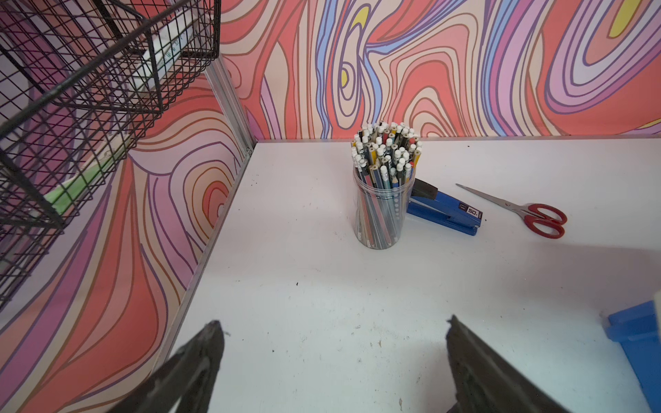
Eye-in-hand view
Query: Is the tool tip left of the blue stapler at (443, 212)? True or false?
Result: true
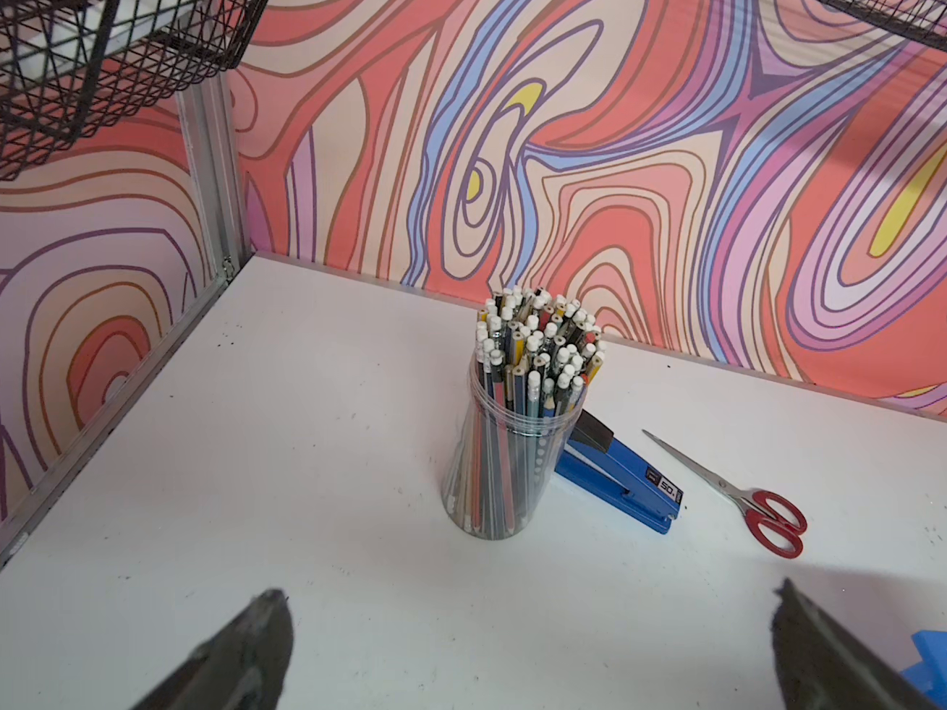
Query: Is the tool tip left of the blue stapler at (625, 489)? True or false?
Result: true
